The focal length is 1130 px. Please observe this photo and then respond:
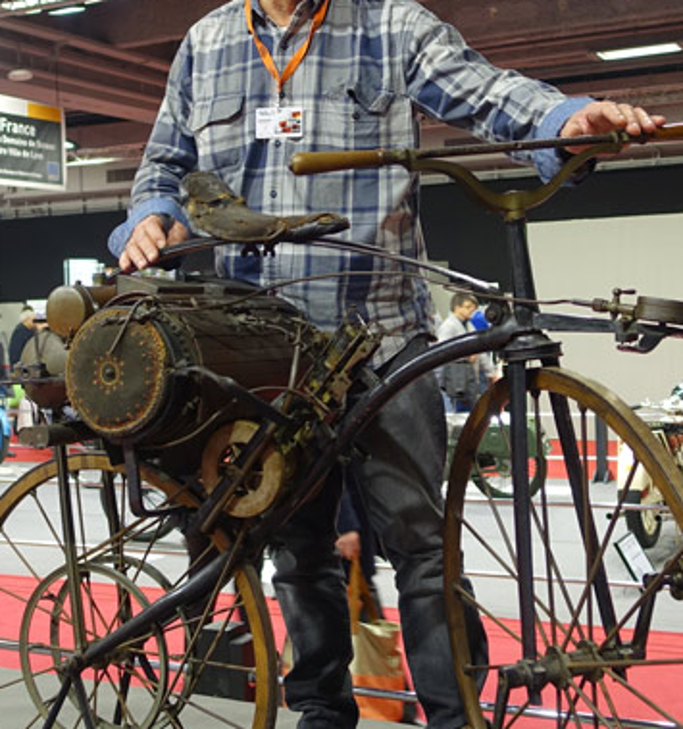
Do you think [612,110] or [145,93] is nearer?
[612,110]

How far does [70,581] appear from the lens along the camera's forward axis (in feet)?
6.45

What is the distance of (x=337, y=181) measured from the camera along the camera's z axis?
203cm

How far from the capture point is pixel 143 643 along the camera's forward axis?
6.27ft

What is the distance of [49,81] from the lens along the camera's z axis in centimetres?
1078

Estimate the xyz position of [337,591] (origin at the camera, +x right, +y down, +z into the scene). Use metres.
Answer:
(-0.01, 0.42, 2.09)

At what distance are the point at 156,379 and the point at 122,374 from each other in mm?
70

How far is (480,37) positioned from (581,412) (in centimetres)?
845

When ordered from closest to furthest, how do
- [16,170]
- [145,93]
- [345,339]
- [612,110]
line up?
[612,110] → [345,339] → [16,170] → [145,93]

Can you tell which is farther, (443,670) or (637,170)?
(637,170)

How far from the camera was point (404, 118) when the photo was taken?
6.61ft

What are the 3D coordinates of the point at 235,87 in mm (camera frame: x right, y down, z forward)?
(-195, -512, 2080)

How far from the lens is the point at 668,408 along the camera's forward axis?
620 cm

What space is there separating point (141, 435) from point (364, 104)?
2.41ft

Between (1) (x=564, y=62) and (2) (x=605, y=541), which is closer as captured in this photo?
(2) (x=605, y=541)

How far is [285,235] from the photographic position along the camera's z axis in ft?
5.71

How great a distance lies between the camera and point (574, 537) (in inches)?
184

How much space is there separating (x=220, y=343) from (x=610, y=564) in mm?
4519

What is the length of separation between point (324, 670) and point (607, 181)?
13.3m

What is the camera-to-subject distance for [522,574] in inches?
64.4

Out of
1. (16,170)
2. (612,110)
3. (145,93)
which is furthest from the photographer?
(145,93)

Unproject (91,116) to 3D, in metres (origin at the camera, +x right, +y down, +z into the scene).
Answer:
(-3.30, -3.28, 14.89)

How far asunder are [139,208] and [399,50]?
1.82ft
